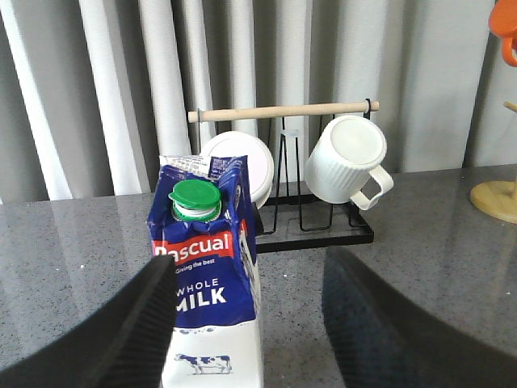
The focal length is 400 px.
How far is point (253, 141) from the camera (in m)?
0.437
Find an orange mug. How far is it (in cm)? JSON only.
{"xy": [503, 16], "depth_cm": 48.4}
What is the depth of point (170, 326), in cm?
10.4
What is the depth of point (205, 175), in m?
0.276
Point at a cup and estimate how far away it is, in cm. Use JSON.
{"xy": [349, 153], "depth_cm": 44.9}
